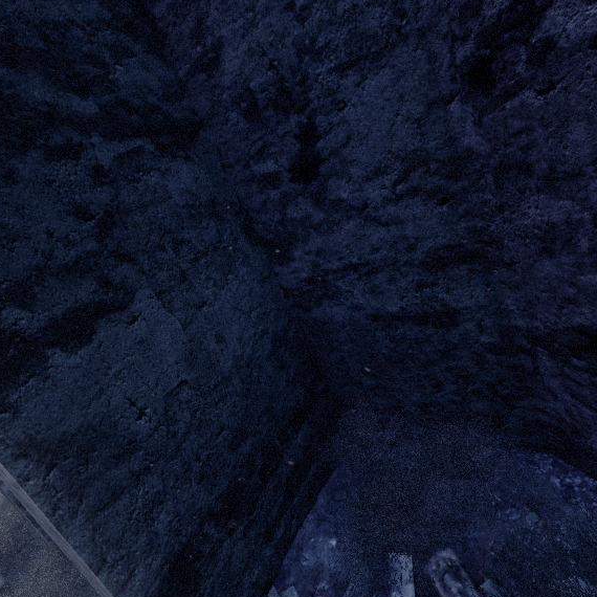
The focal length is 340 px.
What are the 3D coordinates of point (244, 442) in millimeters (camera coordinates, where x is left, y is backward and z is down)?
(445, -2750, 1189)

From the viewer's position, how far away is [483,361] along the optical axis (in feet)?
8.88

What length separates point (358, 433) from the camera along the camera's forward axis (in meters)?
3.43

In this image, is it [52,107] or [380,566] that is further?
[380,566]

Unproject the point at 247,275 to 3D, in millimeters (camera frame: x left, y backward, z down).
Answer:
(477, -3140, -210)

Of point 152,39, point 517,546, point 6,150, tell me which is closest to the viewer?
point 6,150

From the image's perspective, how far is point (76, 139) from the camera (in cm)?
222

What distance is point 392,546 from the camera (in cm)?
243

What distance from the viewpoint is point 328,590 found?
2479 millimetres

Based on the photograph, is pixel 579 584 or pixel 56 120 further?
pixel 56 120

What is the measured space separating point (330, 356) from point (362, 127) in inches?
86.4

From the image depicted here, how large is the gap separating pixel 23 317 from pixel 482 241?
2.85 metres

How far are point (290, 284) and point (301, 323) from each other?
0.46 m

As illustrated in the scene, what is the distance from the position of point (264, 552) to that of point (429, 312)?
2.36 metres

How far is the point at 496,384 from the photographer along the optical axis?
2735mm

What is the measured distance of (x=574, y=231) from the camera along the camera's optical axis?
1.74 m

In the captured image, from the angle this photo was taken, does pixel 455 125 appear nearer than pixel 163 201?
Yes

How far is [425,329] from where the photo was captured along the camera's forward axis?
9.33ft

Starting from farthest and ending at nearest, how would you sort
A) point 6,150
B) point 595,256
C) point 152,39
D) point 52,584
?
point 52,584 → point 152,39 → point 6,150 → point 595,256

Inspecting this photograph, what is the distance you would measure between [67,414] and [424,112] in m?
2.81

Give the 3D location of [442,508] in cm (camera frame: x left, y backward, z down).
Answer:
(-110, -255, 160)

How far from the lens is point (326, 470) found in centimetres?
344

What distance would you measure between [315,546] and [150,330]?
228 centimetres
